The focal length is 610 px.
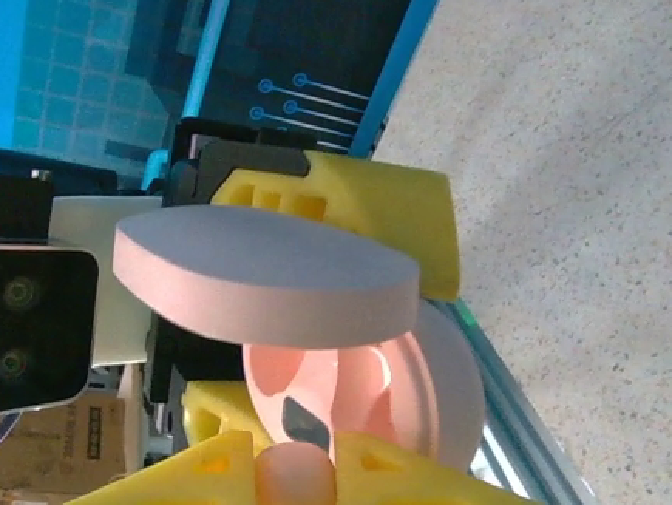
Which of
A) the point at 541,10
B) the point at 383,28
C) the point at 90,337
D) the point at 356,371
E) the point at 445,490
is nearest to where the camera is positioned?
the point at 445,490

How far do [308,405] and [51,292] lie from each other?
75mm

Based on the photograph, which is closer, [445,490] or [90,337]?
[445,490]

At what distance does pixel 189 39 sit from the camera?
2.227 feet

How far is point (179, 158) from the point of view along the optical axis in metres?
0.18

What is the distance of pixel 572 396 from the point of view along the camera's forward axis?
0.41 m

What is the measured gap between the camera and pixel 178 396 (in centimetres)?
15.8

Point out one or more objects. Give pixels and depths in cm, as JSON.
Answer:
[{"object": "pink earbud", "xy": [292, 499], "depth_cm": 8.4}]

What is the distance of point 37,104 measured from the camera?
674 mm

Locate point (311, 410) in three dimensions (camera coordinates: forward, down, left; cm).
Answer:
(11.4, 3.0, 0.5)

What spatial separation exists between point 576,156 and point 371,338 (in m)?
0.40

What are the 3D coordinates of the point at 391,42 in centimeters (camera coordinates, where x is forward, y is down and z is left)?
(74.5, -25.8, -6.8)

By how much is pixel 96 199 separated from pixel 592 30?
0.40 metres

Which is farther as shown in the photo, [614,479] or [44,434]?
[44,434]

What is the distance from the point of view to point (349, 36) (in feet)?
2.38

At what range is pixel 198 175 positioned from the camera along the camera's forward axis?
15.0 cm

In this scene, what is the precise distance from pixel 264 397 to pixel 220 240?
46mm

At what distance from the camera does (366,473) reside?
7.6 centimetres
